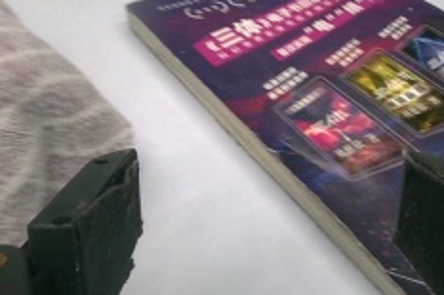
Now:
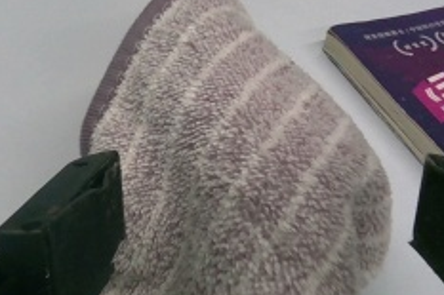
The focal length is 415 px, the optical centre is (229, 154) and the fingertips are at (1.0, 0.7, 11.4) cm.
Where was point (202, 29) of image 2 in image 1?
out of view
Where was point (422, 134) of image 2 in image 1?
[193, 77]
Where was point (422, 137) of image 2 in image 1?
[194, 80]
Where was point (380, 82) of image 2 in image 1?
[163, 42]
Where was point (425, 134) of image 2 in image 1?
[196, 76]
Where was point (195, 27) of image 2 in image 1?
out of view
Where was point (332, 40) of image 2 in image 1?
[131, 16]
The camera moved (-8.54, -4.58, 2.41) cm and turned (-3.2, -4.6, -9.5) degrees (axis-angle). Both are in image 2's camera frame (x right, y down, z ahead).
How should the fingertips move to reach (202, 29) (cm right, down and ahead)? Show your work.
Same point in image 1: out of view, so can't triangulate
Depth by eye ≈ 12.6 cm
Right of the camera = (x - centre x) * depth / focal length = (202 - 229) * 12.6 / 415 = -0.8 cm
Down from the camera = (y - centre y) * depth / focal length = (29 - 154) * 12.6 / 415 = -3.8 cm
Offset = (right, down, depth) - fingertips = (-0.8, -3.8, 12.6) - (1.0, 0.7, 11.4) = (-1.8, -4.5, 1.2) cm
Between the fingers? no
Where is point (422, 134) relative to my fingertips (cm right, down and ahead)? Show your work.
Same point in image 1: (193, 77)
Lens distortion: small
With the camera's turn undone = (193, 77) rotated by (3.2, 4.6, 9.5) degrees = (241, 51)
Parallax in x = 241 - 422 = -181 px
Pixels from centre = 241 - 229 = 12 px
Depth = (focal length * move right - pixels from centre * move ahead) / parallax = (415 * (-8.54) - 12 * 2.41) / (-181) = (-3544.1 - 28.92) / (-181) = -3573.02 / (-181) = 19.7 cm
Right of the camera = (x - centre x) * depth / focal length = (422 - 229) * 19.7 / 415 = 9.2 cm
Down from the camera = (y - centre y) * depth / focal length = (134 - 154) * 19.7 / 415 = -0.9 cm
Offset = (right, down, depth) - fingertips = (9.2, -0.9, 19.7) - (1.0, 0.7, 11.4) = (8.2, -1.6, 8.3) cm
Between the fingers? no
